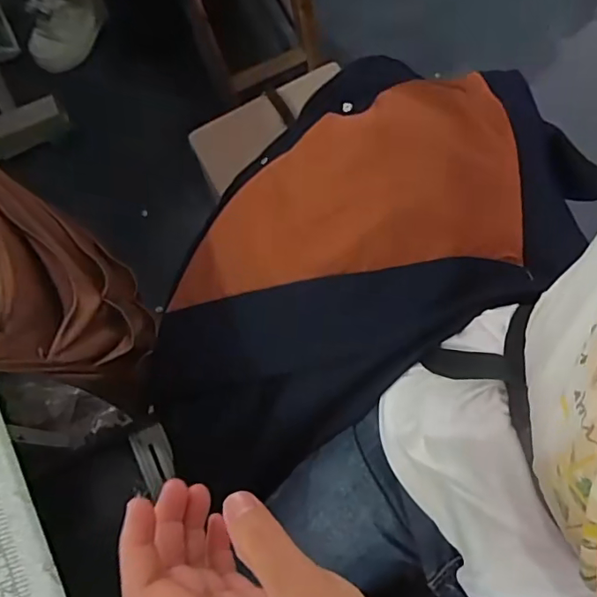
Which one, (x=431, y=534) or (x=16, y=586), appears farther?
(x=431, y=534)

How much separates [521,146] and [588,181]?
18.8 cm

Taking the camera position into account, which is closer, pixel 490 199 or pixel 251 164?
pixel 490 199

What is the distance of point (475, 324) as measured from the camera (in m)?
0.433

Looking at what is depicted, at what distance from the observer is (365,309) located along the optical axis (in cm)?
47.0

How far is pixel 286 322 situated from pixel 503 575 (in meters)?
0.282

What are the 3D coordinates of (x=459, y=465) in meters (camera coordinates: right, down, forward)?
(0.126, 0.128, 0.370)

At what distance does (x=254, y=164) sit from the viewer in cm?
68.9

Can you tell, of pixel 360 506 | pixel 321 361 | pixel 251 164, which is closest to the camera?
pixel 360 506

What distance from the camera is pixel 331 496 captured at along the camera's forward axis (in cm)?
43.6

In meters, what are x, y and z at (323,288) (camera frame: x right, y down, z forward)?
(0.028, -0.006, 0.483)

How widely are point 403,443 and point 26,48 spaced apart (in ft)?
4.550

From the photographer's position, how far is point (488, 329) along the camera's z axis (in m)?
0.419

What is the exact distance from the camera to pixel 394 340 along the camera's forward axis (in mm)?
454

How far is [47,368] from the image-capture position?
480mm

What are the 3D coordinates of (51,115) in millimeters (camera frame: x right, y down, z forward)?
(-491, -364, 1253)

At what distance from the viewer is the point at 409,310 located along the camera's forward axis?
1.526 feet

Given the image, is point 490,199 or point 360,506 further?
point 490,199

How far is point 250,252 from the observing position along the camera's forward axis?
53.4cm

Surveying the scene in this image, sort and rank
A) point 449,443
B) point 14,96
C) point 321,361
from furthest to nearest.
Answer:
point 14,96 > point 321,361 > point 449,443

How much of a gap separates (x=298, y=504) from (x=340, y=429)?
7.8 centimetres

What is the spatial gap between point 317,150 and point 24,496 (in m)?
0.380

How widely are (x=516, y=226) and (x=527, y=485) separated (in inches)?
11.14
